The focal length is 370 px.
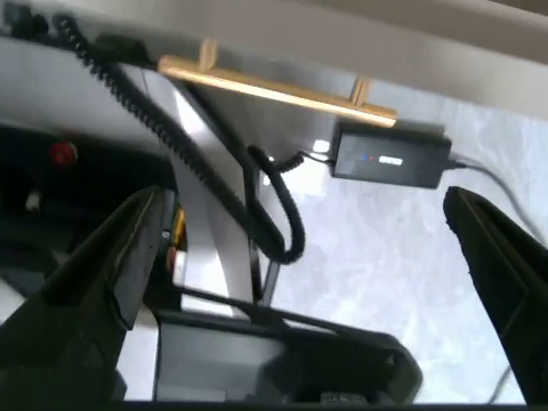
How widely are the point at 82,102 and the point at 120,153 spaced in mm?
66

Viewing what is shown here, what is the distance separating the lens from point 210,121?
1.261 ft

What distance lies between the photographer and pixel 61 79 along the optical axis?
0.396m

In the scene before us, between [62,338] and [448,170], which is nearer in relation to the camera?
[62,338]

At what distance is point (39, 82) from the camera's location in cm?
39.9

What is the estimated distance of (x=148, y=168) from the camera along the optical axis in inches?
17.07

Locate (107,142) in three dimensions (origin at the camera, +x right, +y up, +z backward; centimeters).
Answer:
(-18.8, 7.2, -42.5)

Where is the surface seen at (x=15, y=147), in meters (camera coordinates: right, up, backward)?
(-0.291, 0.065, -0.423)

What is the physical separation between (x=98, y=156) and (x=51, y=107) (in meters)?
0.070

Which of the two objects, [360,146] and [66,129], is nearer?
[66,129]

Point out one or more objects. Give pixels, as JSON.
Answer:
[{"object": "handle", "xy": [275, 93]}]

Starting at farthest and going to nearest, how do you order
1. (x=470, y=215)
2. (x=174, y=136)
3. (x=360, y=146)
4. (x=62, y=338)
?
(x=360, y=146) > (x=174, y=136) > (x=470, y=215) > (x=62, y=338)

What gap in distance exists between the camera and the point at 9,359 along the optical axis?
67 millimetres

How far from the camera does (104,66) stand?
37.2 cm

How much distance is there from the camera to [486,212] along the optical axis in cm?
10.5

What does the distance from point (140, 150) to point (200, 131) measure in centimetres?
8.8

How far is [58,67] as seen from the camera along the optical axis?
391 millimetres

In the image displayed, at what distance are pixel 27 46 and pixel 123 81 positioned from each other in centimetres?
11.4
